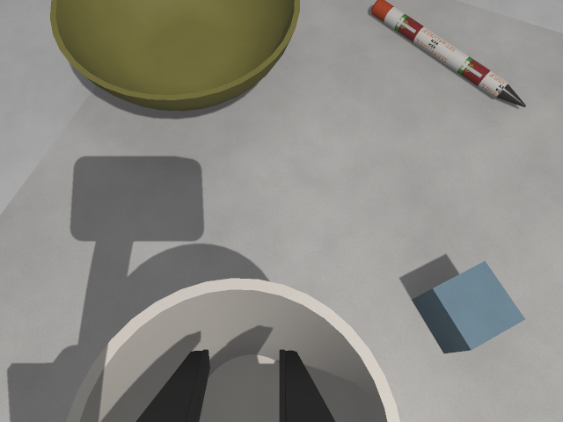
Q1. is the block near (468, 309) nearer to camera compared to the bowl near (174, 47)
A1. yes

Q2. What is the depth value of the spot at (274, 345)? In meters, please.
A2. 0.163 meters.

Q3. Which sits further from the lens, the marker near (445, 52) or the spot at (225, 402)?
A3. It's the marker near (445, 52).

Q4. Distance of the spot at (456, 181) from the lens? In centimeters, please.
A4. I'd estimate 23.4 centimeters.

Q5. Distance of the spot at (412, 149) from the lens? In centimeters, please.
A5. Maybe 24.1 centimeters.

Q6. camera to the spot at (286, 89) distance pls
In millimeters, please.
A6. 254 millimeters or so.

